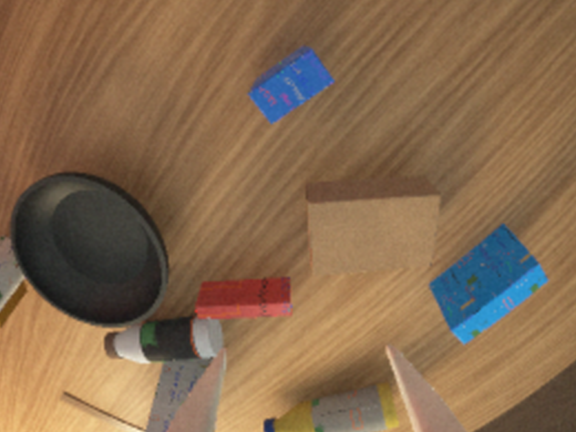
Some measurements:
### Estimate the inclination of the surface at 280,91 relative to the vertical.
89 degrees.

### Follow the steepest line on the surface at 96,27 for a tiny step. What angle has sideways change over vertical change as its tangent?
90 degrees.

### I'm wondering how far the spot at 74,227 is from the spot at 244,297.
170 mm.

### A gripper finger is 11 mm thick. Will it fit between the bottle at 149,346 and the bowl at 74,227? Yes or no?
Yes.

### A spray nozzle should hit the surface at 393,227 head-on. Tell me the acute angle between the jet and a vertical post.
0 degrees.

